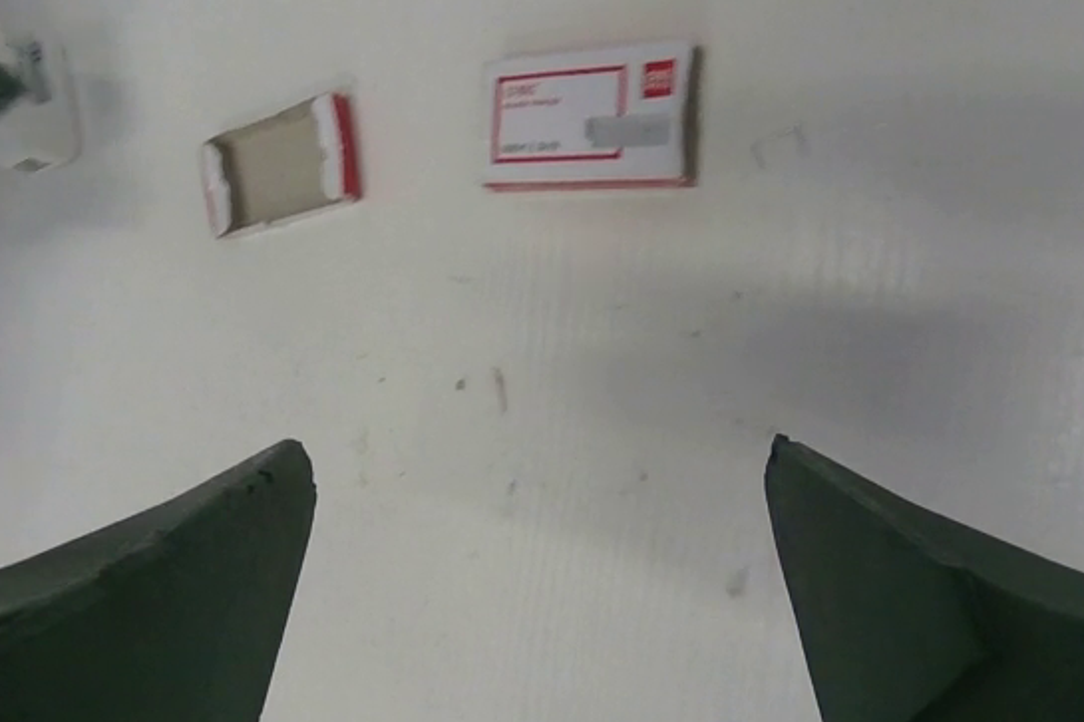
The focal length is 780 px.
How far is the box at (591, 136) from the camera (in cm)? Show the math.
Real span: about 4.0 cm
Opposite edges: (590, 49), (592, 187)
Span in the image = sqrt((592 - 590)^2 + (187 - 49)^2) = 138 px
Distance from the camera = focal length * real span / span in the image = 780 * 4.0 / 138 = 22.6 cm
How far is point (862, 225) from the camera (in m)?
0.206
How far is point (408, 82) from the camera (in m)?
0.270
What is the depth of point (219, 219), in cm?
30.5
